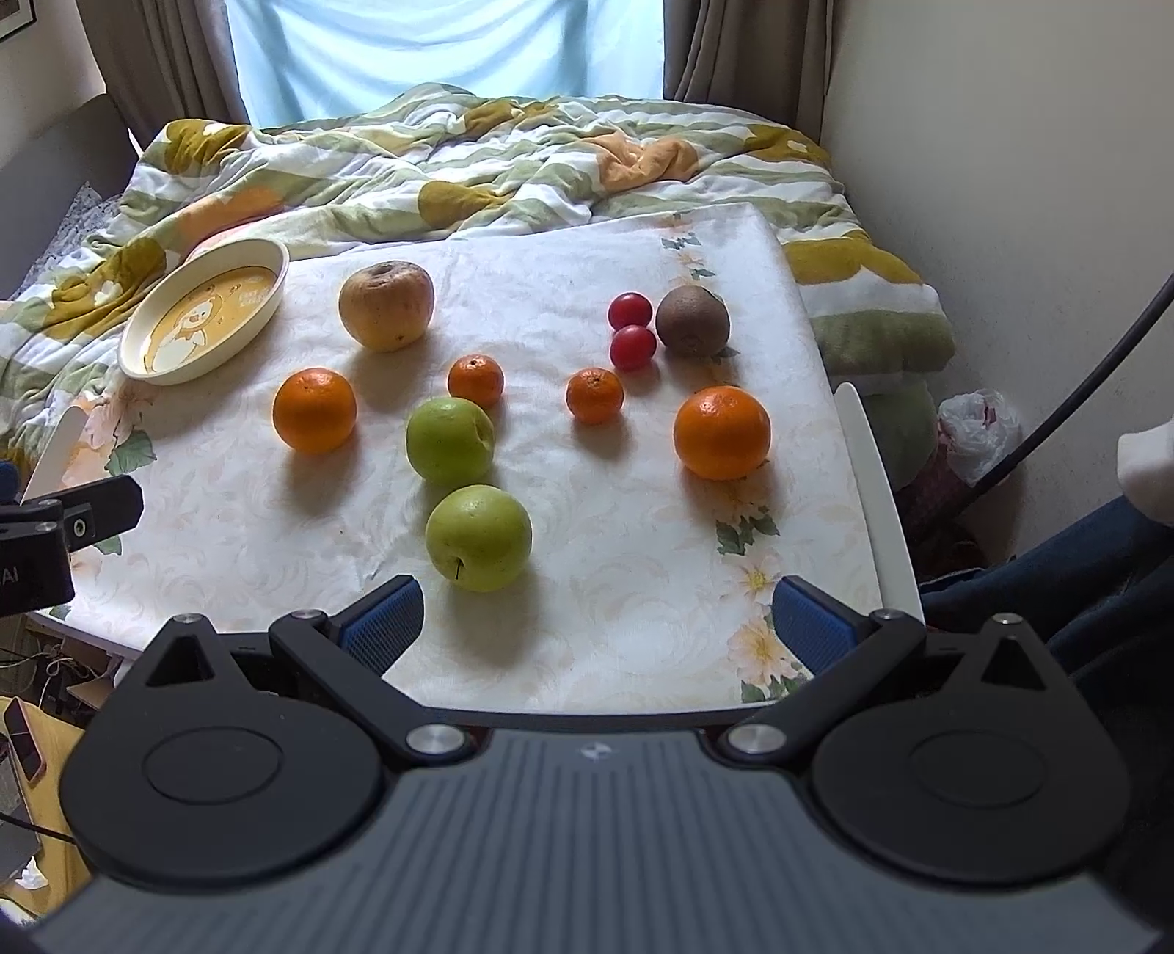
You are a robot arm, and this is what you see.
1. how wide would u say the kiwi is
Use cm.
Measured across, the kiwi comes to 5.0 centimeters.
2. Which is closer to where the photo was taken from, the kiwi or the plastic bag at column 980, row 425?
Between the plastic bag at column 980, row 425 and the kiwi, the nearer to the camera turns out to be the kiwi.
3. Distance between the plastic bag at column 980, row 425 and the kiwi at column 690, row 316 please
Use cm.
Measured point to point, the plastic bag at column 980, row 425 and the kiwi at column 690, row 316 are 58.4 centimeters apart.
